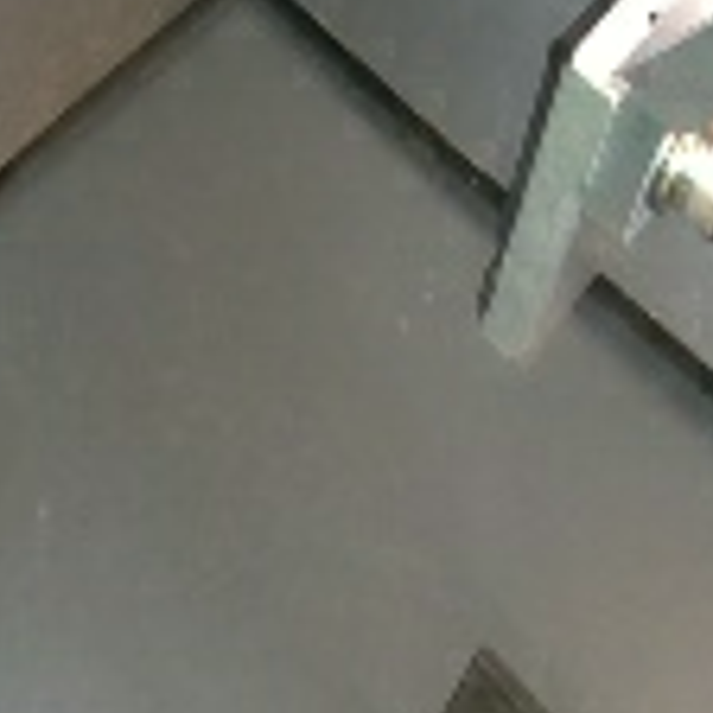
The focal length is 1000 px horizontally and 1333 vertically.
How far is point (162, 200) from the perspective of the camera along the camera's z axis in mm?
353

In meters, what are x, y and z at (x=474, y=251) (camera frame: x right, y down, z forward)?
(0.041, -0.028, 0.360)

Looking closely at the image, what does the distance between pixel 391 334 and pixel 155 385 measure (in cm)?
8.0

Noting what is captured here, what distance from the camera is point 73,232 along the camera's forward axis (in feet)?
1.124

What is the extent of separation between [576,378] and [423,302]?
0.174 feet

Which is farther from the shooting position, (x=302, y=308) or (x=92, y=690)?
(x=302, y=308)

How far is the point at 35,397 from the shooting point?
314mm

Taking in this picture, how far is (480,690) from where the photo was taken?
259mm

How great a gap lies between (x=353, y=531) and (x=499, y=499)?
1.84 inches

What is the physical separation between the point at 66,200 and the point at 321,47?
11.3cm

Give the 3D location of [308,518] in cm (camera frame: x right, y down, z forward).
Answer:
(-1.5, 3.7, 30.9)

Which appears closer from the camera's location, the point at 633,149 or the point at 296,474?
the point at 633,149

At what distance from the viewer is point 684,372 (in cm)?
34.8

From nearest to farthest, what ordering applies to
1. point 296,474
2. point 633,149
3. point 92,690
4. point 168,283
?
point 633,149 < point 92,690 < point 296,474 < point 168,283

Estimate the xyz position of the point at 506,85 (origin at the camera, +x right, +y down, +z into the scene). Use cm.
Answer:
(5.2, -7.2, 35.8)

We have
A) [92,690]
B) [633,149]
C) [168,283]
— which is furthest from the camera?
[168,283]

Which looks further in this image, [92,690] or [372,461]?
[372,461]

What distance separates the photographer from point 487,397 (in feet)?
1.098

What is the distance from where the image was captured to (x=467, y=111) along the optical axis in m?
0.365

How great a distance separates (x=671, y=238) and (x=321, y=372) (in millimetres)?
119

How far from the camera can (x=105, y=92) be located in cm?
37.1

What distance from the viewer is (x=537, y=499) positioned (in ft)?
1.056

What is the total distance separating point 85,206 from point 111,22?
5.6 cm
